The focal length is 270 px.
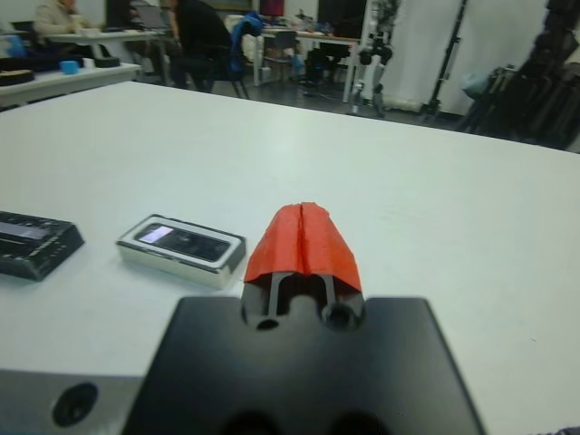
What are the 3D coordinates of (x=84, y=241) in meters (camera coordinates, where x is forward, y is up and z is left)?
(0.266, -0.007, 0.212)

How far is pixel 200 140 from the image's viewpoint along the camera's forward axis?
0.493 m

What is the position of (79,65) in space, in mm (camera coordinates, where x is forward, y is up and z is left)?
(1032, 661, 859)

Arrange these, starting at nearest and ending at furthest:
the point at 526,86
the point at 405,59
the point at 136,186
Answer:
the point at 136,186, the point at 526,86, the point at 405,59

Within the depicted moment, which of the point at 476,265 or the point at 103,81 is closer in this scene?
the point at 476,265

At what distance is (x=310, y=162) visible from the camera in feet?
1.450

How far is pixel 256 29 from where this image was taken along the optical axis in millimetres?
2672

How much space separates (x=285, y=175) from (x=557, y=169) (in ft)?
1.567

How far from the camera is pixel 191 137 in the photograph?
0.503 metres

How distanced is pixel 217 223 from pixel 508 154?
1.798 feet

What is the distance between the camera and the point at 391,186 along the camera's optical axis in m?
0.390

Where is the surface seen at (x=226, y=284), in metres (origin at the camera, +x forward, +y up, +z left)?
(0.234, -0.043, 0.063)

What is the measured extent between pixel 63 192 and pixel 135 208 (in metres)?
0.108

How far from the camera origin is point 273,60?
11.627ft

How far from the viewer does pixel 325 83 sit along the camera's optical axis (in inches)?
144.05

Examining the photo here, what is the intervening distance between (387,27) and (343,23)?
3.060 feet

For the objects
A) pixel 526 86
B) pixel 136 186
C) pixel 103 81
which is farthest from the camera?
pixel 526 86

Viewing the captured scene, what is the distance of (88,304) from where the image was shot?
0.700ft

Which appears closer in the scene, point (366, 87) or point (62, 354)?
point (62, 354)

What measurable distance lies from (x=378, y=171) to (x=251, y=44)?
12.446 ft

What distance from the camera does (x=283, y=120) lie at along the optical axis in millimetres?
607

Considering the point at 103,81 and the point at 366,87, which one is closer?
the point at 103,81

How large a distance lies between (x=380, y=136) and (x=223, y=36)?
265.6cm
